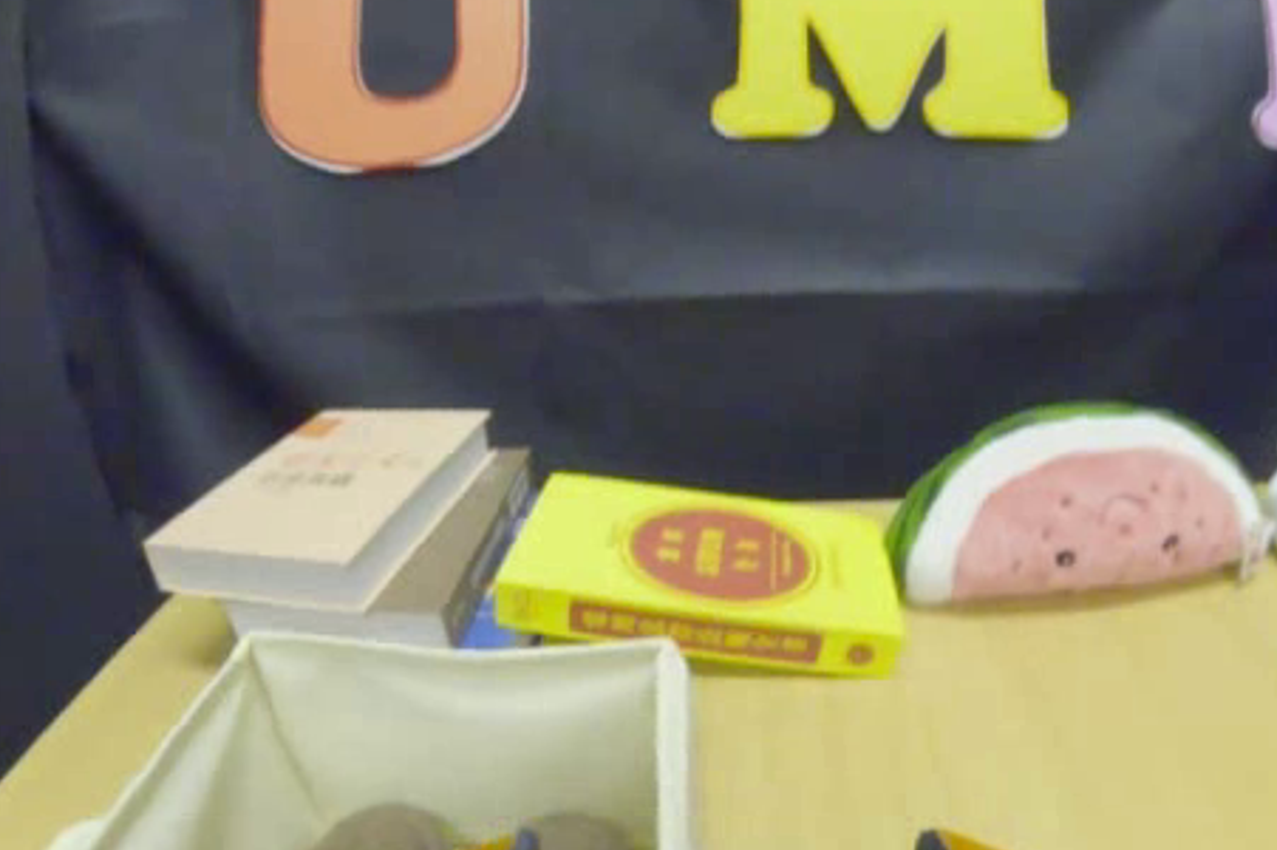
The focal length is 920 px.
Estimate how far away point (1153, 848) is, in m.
0.390
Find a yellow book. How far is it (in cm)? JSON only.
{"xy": [743, 576], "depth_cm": 59.5}
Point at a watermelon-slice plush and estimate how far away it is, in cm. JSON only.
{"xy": [1097, 497], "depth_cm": 62.1}
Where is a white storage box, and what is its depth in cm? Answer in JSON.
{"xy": [505, 738], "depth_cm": 34.3}
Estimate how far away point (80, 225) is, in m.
0.810
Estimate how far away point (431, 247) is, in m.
0.872
